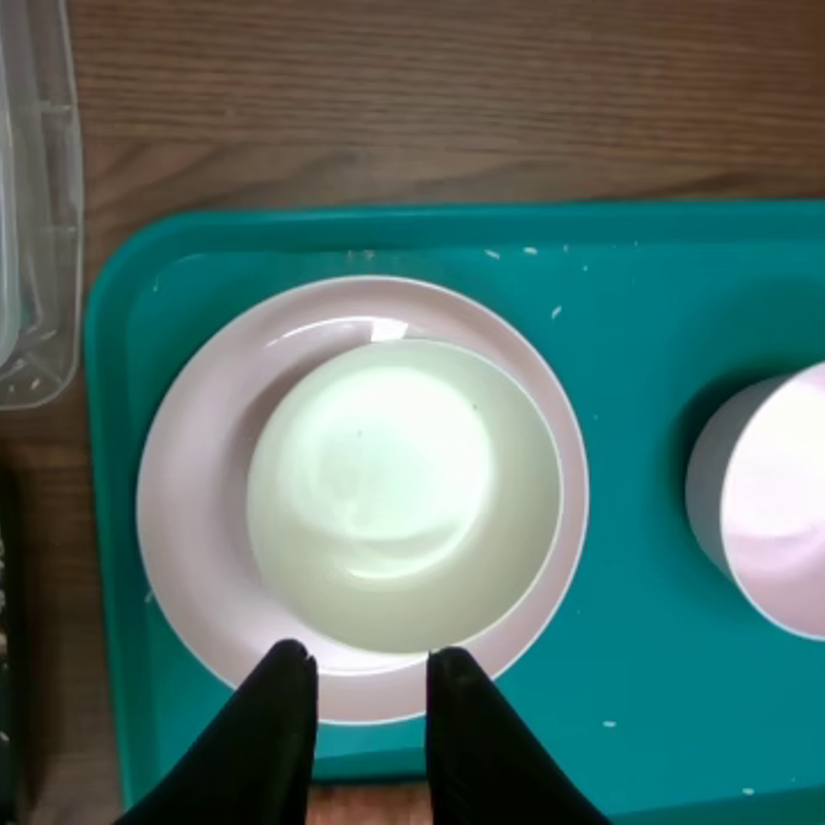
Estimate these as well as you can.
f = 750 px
**Q: how far are the fingertips from the white bowl at pixel <404, 470> (cm)? Roughly is fine. Format: JSON**
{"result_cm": 23}

**how far r the fingers from the white plate at pixel <328, 317>
[cm] Roughly is fine. Format: JSON**
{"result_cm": 21}

